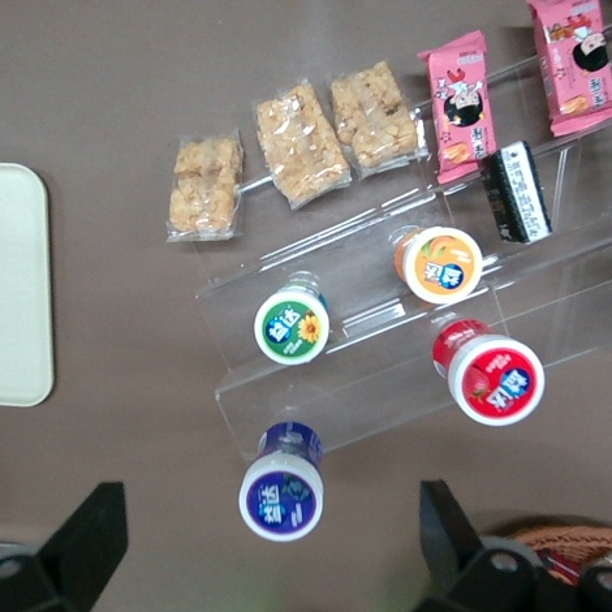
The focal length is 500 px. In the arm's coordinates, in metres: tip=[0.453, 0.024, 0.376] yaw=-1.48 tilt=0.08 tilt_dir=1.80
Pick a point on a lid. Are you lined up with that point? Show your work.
Lid: pixel (281, 494)
Spot straight below the gripper: (319, 344)
Gap right in the image ≈ -0.023 m
Gap up in the image ≈ -0.085 m
Image right, in the arm's axes = (cos(yaw), sin(yaw)) = (cos(-1.48), sin(-1.48)) = (0.091, -0.996)
Image up, in the arm's axes = (-sin(yaw), cos(yaw)) = (0.996, 0.091)
Move = gap right * image right + gap up * image up = -0.023 * (0.091, -0.996) + (-0.085) * (0.996, 0.091) = (-0.087, 0.015) m
New position = tip + move = (0.453, 0.024) + (-0.087, 0.015) = (0.366, 0.039) m
Length of the move = sqrt((-0.087)^2 + 0.015^2) = 0.088 m
Lined up (within 0.02 m)? 0.088 >= 0.02, so no
